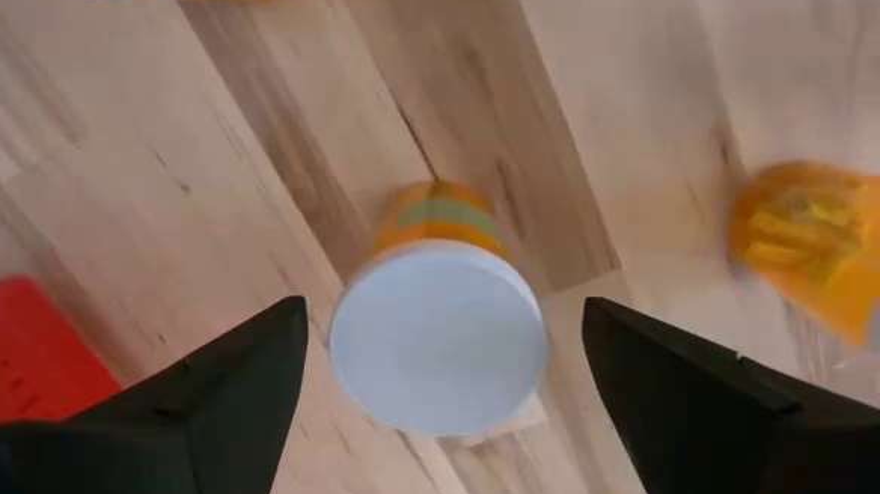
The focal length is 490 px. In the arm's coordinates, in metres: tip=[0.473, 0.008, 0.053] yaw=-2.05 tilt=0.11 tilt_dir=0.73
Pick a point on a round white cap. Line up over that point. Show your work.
Round white cap: pixel (439, 326)
Where the gripper would land: (450, 315)
Error right in the picture ≈ -0.003 m
Error up in the picture ≈ 0.003 m
Picture right, in the arm's axes = (cos(yaw), sin(yaw)) = (cos(-2.05), sin(-2.05)) = (-0.461, -0.887)
Picture up, in the arm's axes = (-sin(yaw), cos(yaw)) = (0.887, -0.461)
Move = error right × picture right + error up × picture up = -0.003 × (-0.461, -0.887) + 0.003 × (0.887, -0.461) = (0.004, 0.001) m
New position = tip + move = (0.473, 0.008) + (0.004, 0.001) = (0.477, 0.009) m
Length of the move = √(0.004² + 0.001²) = 0.004 m
Lined up to begin with (within 0.02 m)? 0.004 < 0.02, so yes
